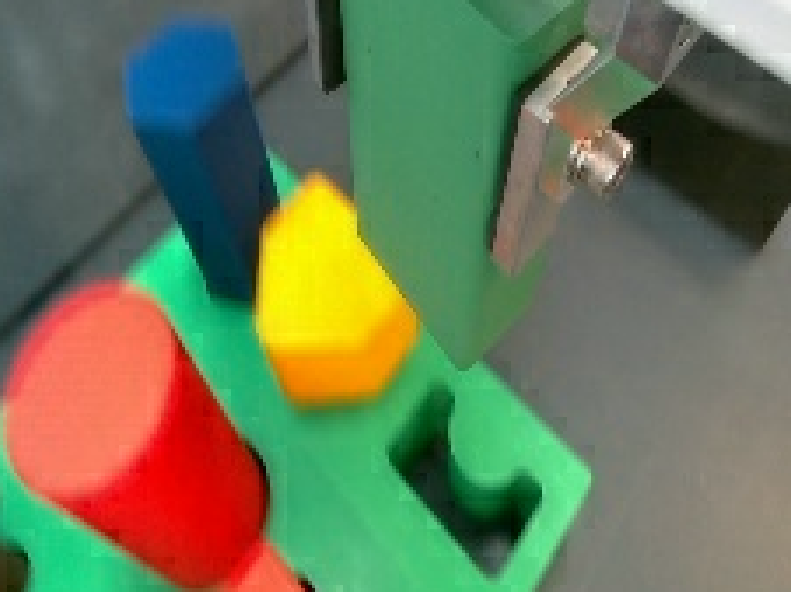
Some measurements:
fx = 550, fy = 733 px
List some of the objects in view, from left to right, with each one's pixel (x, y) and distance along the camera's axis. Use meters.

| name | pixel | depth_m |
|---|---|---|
| red cylinder | [110, 418] | 0.154 |
| blue hexagonal prism | [190, 113] | 0.205 |
| yellow block | [334, 327] | 0.218 |

